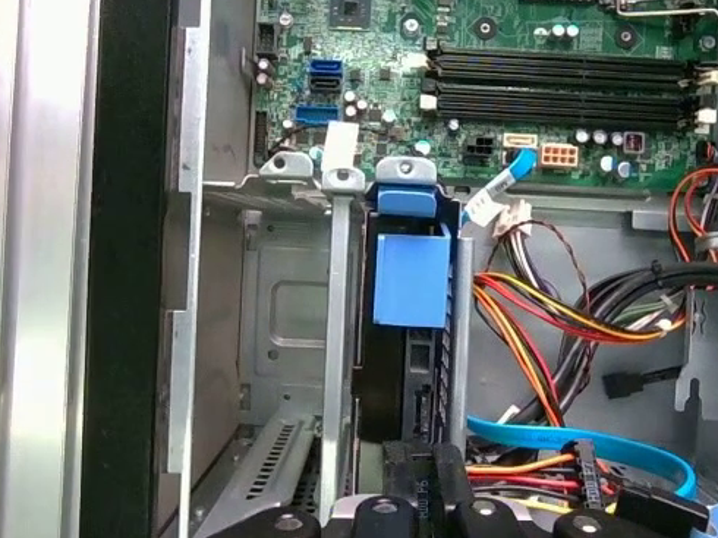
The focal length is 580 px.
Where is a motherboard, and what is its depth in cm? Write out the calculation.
Pixel: (446, 19)
Endpoints: (257, 32), (717, 40)
Apparent size = sqrt((717 - 257)^2 + (40 - 32)^2) = 460 px
Physical size ≈ 24.2 cm
Distance = focal length * physical size / apparent size = 580 * 24.2 / 460 = 30.5 cm
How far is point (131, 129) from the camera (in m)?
0.150
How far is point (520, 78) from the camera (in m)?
0.300
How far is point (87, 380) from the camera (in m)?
0.151
